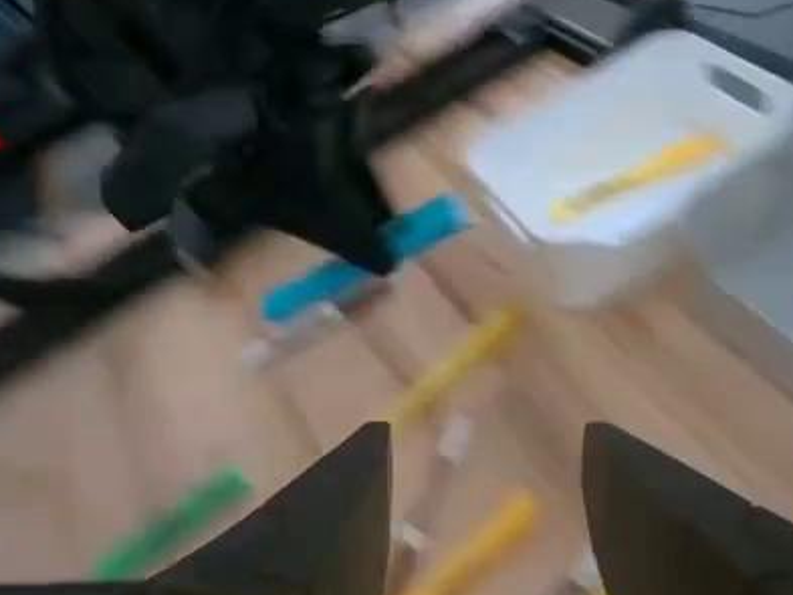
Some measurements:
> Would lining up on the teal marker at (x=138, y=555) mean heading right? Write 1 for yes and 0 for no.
0
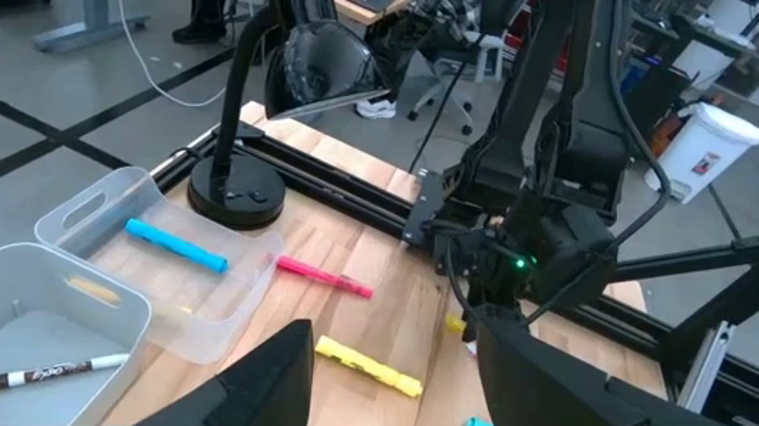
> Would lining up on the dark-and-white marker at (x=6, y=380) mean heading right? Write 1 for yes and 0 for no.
0
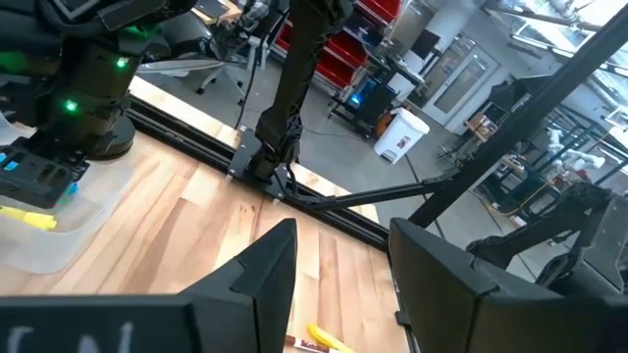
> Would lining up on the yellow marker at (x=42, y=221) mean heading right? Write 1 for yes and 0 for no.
0
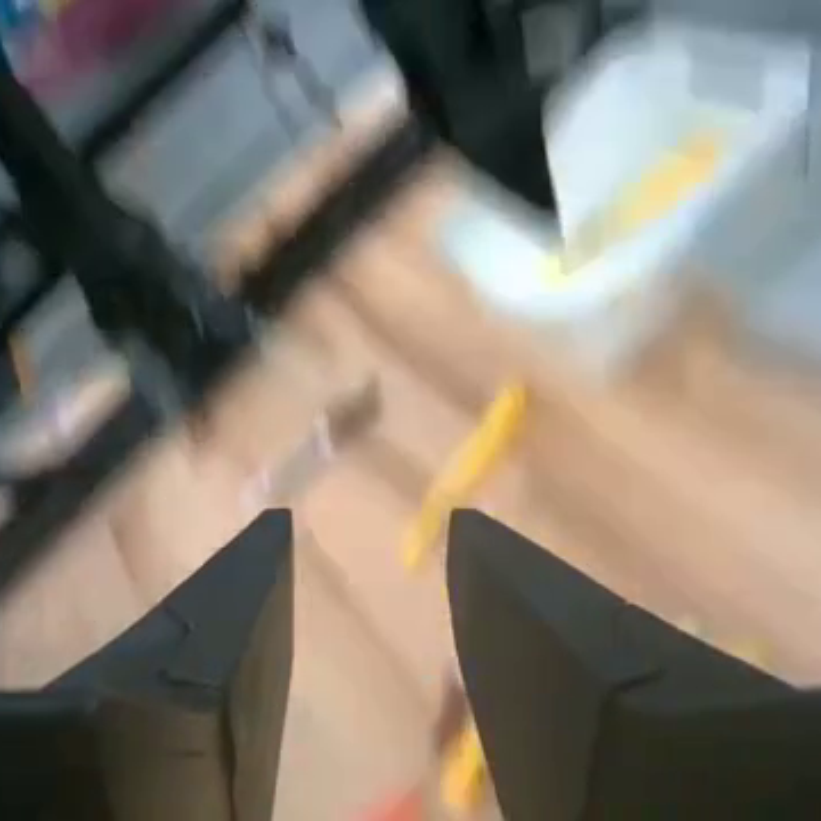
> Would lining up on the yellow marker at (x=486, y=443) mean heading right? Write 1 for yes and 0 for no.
1
